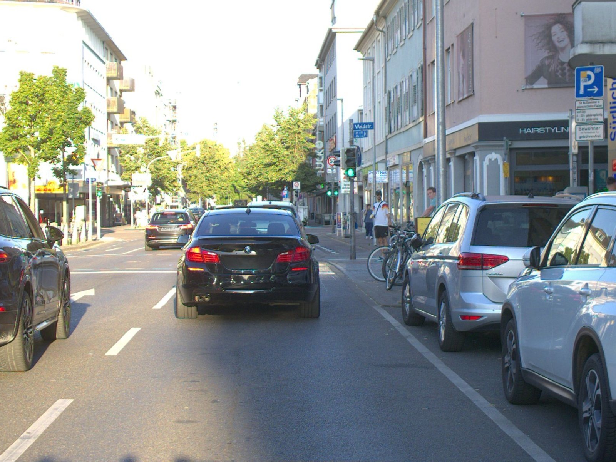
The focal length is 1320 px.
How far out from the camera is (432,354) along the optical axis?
13.5m

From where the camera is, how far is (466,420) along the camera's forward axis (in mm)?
9420

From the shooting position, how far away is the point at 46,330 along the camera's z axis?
1272 cm

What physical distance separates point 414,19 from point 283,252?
44.2 m

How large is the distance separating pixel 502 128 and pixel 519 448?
3045cm

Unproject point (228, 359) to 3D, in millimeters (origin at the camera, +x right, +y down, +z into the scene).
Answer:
(-786, 1255, 12953)

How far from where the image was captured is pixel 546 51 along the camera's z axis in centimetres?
3778

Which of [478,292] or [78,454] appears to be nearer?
[78,454]

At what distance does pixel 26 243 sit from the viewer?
12170 mm

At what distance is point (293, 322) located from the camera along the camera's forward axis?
659 inches

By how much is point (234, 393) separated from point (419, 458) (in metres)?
2.97

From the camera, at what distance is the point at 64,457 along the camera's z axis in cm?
794

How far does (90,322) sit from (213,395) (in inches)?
262

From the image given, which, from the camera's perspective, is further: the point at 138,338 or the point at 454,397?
the point at 138,338

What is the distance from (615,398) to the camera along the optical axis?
7.31 meters

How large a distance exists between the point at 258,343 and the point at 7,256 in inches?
162

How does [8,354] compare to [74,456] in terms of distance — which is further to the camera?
[8,354]

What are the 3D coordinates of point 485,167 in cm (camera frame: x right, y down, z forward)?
(554, -197, 4118)

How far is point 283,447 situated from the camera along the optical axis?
833 centimetres

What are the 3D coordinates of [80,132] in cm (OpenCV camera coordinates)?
(-1089, -469, 6291)

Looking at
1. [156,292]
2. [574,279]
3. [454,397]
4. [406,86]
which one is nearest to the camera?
[574,279]

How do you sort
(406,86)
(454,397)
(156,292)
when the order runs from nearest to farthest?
(454,397) < (156,292) < (406,86)

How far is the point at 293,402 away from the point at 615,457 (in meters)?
3.42
